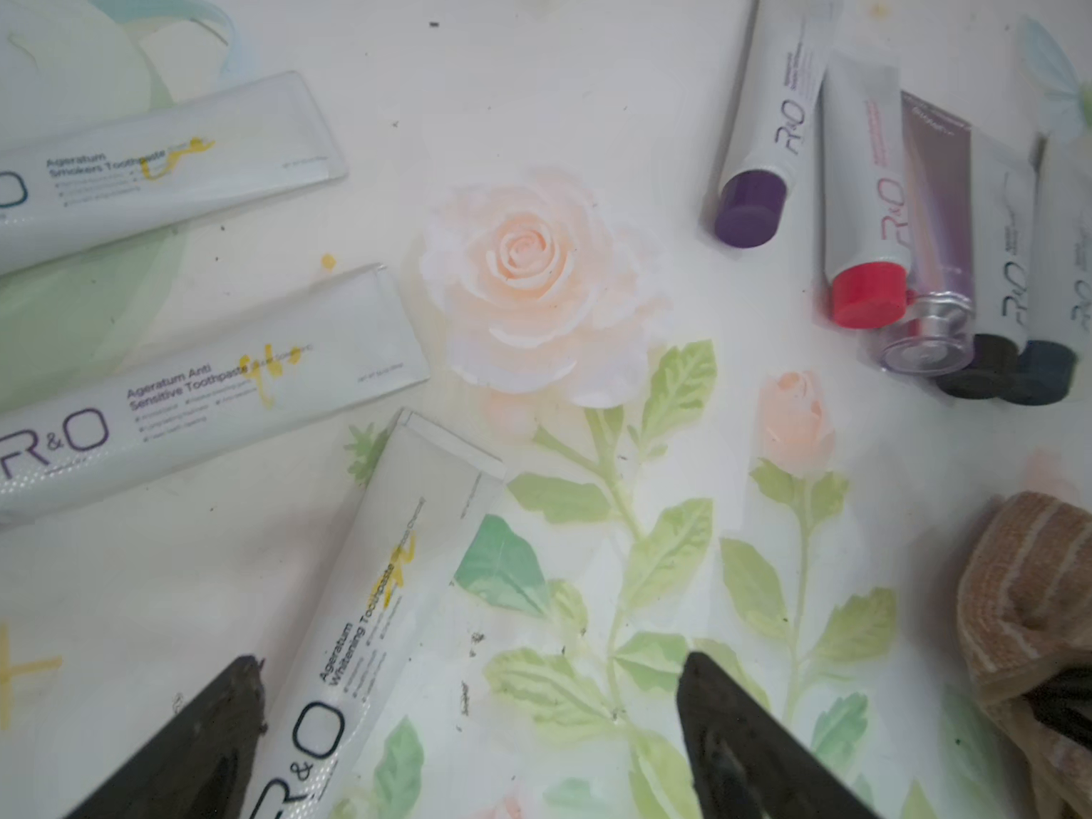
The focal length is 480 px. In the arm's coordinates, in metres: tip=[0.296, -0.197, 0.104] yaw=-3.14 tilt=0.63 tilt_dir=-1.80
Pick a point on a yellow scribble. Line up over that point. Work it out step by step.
Yellow scribble: at (402, 559)
Spot straight below the gripper: (445, 599)
Error right in the picture ~ -0.016 m
Error up in the picture ~ 0.014 m
Picture right, in the arm's axes = (cos(yaw), sin(yaw)) = (cos(-3.14), sin(-3.14)) = (-1.000, -0.002)
Picture up, in the arm's axes = (-sin(yaw), cos(yaw)) = (0.002, -1.000)
Move = error right * picture right + error up * picture up = -0.016 * (-1.000, -0.002) + 0.014 * (0.002, -1.000) = (0.016, -0.014) m
Target = tip + move = (0.296, -0.197) + (0.016, -0.014) = (0.312, -0.211) m
Length of the move = sqrt(0.016**2 + (-0.014)**2) = 0.021 m
Already lined up (within 0.02 m)? 0.021 >= 0.02, so no
